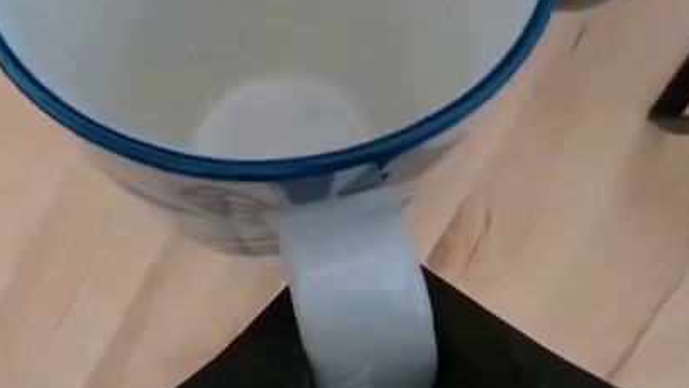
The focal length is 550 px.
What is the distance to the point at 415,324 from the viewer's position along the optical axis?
8.0 cm

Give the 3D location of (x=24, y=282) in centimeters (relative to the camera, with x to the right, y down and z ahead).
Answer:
(-12.1, 3.3, 20.1)

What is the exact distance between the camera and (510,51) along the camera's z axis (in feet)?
0.319

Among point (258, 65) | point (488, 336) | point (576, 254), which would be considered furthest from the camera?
point (576, 254)

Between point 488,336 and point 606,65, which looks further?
point 606,65

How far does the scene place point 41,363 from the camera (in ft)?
0.671

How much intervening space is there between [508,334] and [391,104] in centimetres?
7.7

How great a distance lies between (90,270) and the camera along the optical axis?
0.202 meters

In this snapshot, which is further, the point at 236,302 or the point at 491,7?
the point at 236,302

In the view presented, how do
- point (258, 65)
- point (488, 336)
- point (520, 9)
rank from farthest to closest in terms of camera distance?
point (258, 65) > point (520, 9) > point (488, 336)

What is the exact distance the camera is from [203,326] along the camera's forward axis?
0.208 metres

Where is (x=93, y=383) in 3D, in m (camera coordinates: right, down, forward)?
(-0.097, 0.073, 0.207)

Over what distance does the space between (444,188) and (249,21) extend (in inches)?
4.05

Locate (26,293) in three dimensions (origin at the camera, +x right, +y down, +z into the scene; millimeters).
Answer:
(-121, 38, 201)

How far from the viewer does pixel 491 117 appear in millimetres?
210

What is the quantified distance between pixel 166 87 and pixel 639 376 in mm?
210

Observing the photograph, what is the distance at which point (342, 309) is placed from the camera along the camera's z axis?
78mm

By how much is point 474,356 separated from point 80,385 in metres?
0.188

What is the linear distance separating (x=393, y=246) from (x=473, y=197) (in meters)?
0.134

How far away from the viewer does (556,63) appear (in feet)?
0.686

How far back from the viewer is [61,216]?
0.199 metres

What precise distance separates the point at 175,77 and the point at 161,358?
0.391 ft

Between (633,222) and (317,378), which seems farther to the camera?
(633,222)
